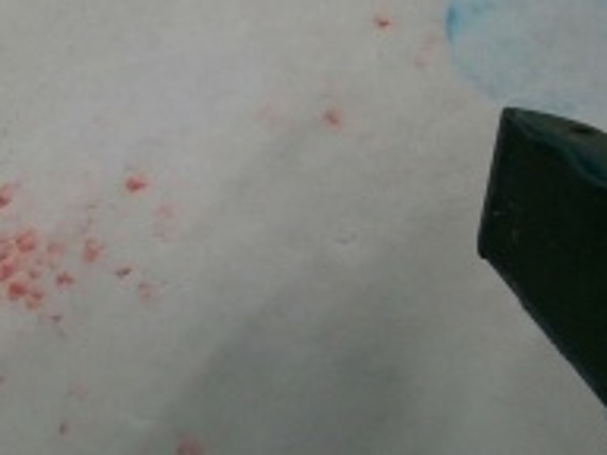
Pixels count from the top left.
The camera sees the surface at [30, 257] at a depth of 144 mm.
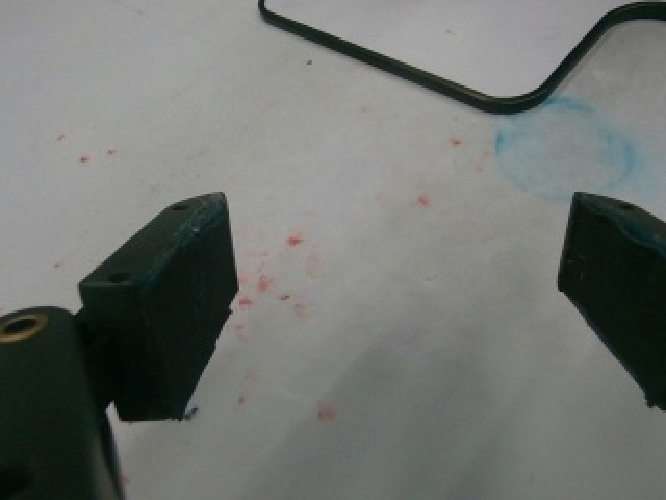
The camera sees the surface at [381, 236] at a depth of 149 mm.
